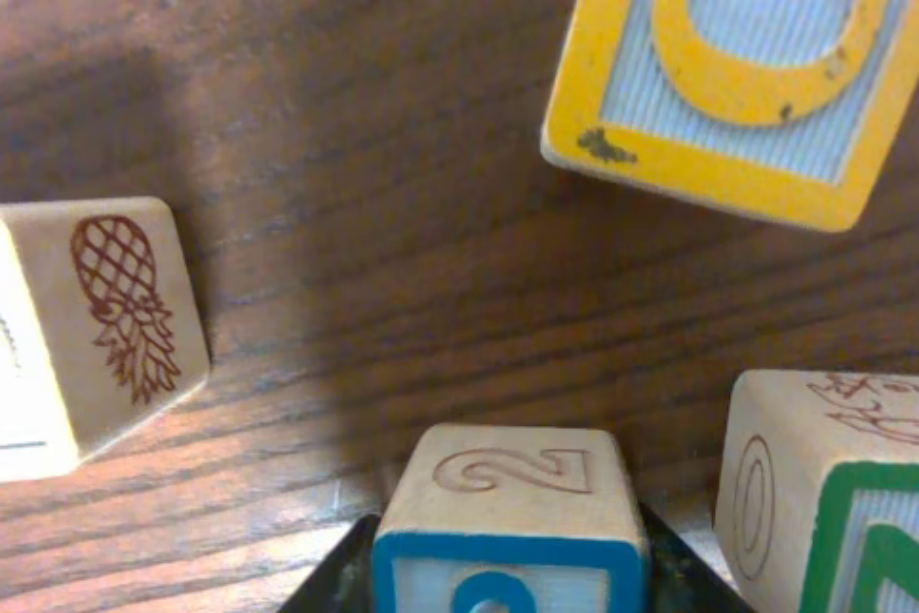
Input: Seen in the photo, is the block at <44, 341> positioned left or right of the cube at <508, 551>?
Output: left
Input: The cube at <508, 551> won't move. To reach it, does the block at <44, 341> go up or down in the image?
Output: down
